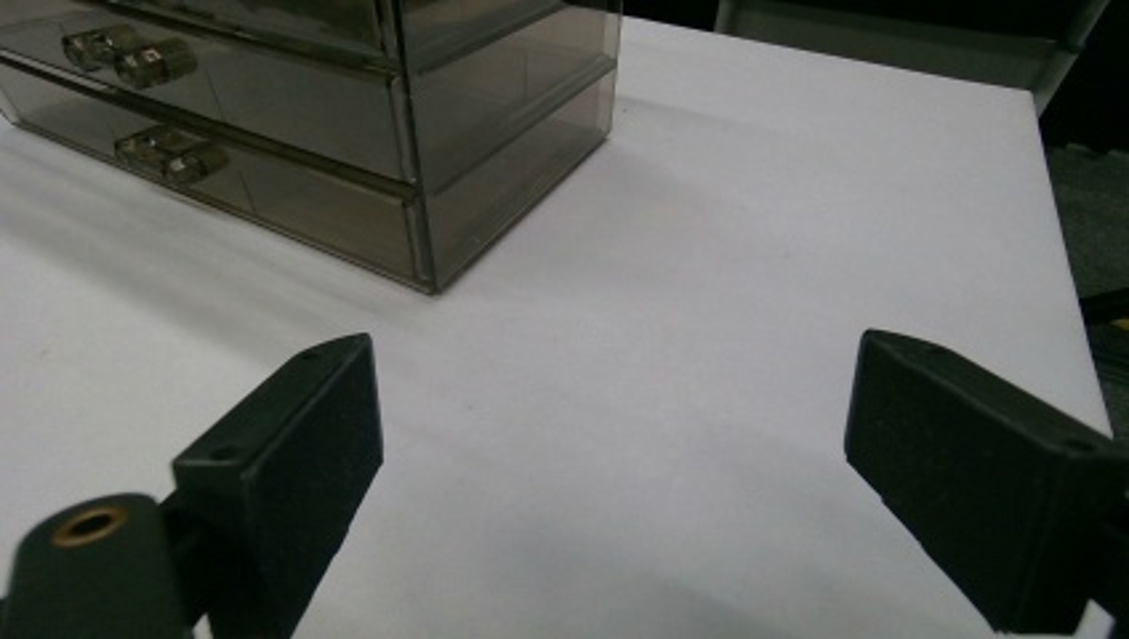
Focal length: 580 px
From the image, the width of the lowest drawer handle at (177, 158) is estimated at 1.7 centimeters.
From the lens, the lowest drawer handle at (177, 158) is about 19.8 centimeters away.
